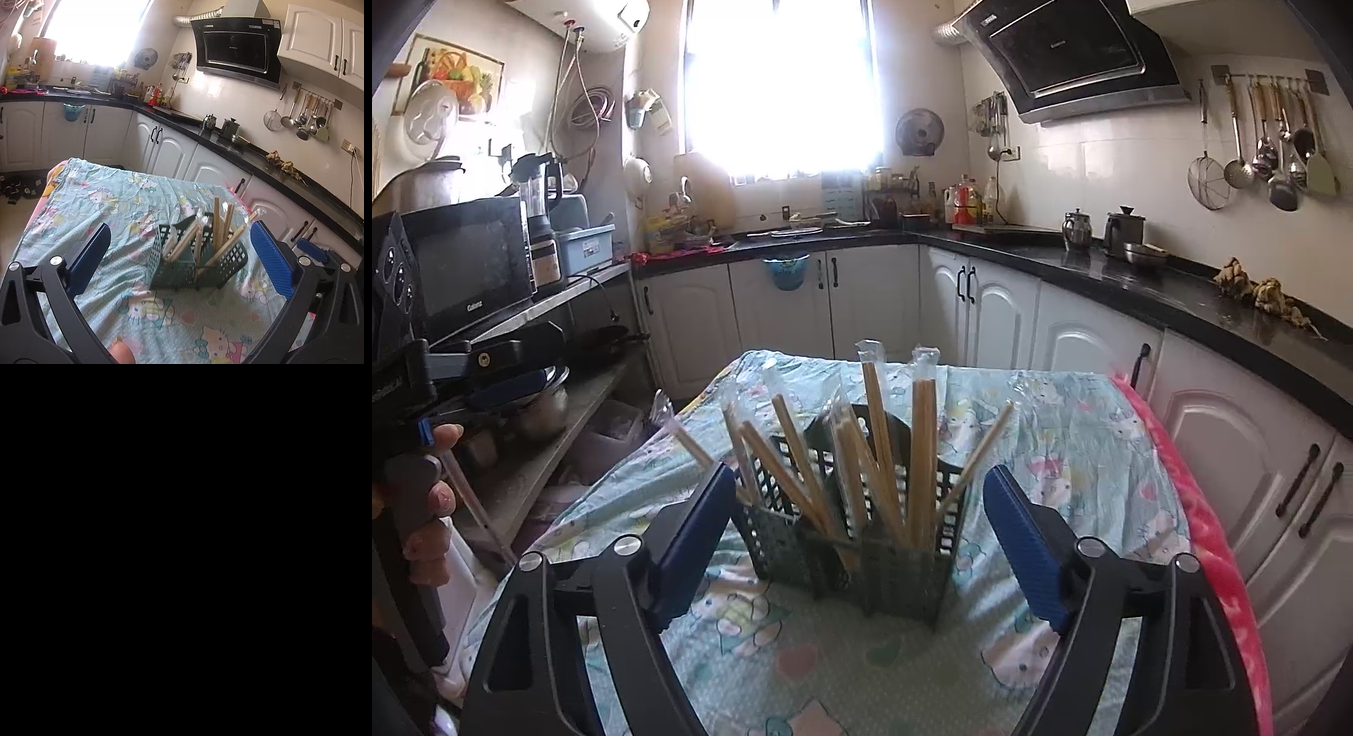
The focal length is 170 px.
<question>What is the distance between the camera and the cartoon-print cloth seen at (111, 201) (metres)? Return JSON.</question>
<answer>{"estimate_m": 0.478}</answer>
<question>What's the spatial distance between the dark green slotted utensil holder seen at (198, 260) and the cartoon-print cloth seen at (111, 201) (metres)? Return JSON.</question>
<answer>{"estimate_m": 0.318}</answer>
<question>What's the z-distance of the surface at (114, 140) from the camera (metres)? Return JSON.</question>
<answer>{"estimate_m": 1.502}</answer>
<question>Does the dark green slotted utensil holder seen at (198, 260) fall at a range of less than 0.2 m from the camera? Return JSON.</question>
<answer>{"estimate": false}</answer>
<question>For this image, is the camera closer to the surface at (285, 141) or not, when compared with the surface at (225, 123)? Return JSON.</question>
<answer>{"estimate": true}</answer>
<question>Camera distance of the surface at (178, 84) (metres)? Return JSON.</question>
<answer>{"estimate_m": 1.782}</answer>
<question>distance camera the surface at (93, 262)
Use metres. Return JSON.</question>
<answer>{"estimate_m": 0.079}</answer>
